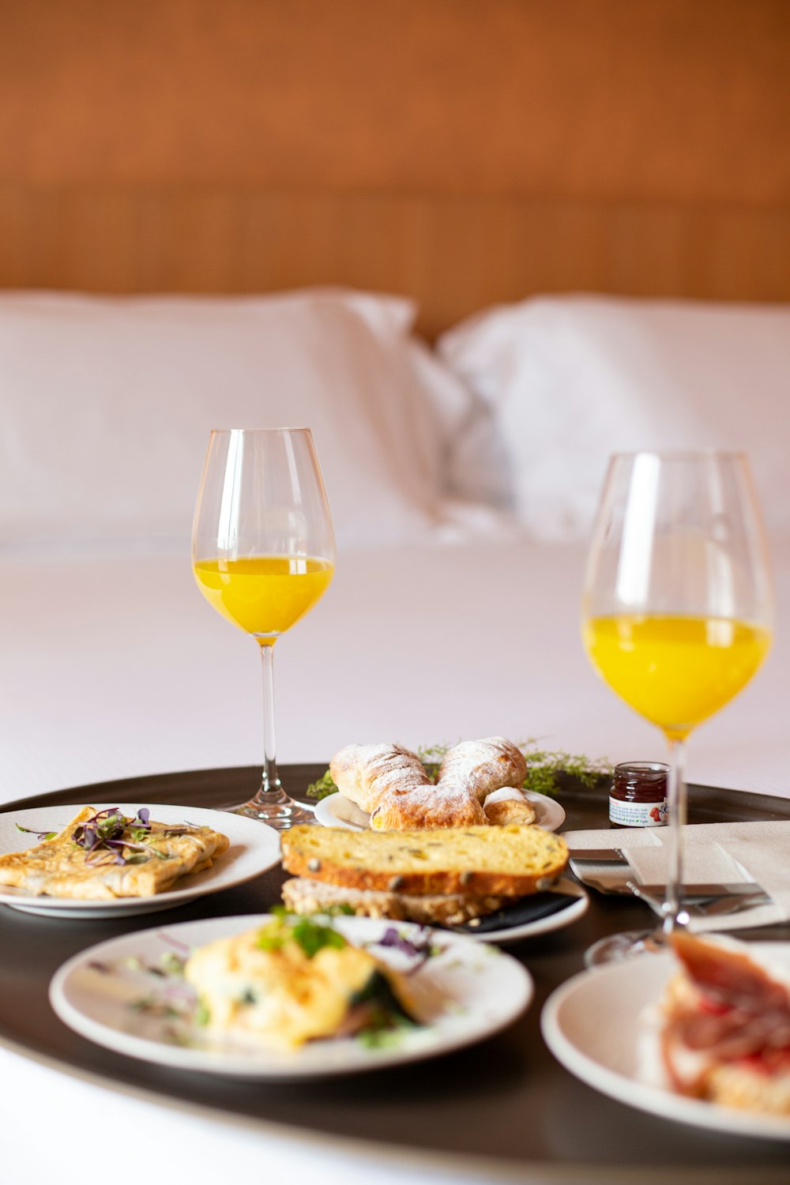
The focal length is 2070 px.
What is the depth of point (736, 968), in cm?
85.6
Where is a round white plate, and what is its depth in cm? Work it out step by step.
Position in the image: (178, 1043)
Opposite edges: (50, 1000), (529, 1000)
Size in the image = 529 − 50 = 479 px
Actual size ≈ 20.5 cm
Distance = focal length × actual size / size in the image = 2070 × 20.5 / 479 = 88.6 cm
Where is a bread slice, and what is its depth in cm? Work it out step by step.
Position in the image: (429, 859)
Opposite edges: (282, 855), (566, 862)
Size in the image = √((566 − 282)² + (862 − 855)²) = 284 px
Actual size ≈ 14.1 cm
Distance = focal length × actual size / size in the image = 2070 × 14.1 / 284 = 102.8 cm
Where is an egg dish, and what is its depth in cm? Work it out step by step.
Position in the image: (295, 986)
Opposite edges: (186, 976), (406, 995)
Size in the image = √((406 − 186)² + (995 − 976)²) = 221 px
Actual size ≈ 9.2 cm
Distance = focal length × actual size / size in the image = 2070 × 9.2 / 221 = 86.2 cm
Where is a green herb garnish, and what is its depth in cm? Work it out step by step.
Position in the image: (534, 779)
Opposite edges: (307, 788), (610, 765)
Size in the image = √((610 − 307)² + (788 − 765)²) = 304 px
Actual size ≈ 19.3 cm
Distance = focal length × actual size / size in the image = 2070 × 19.3 / 304 = 131.4 cm
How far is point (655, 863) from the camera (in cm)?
107.7
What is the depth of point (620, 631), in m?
0.994
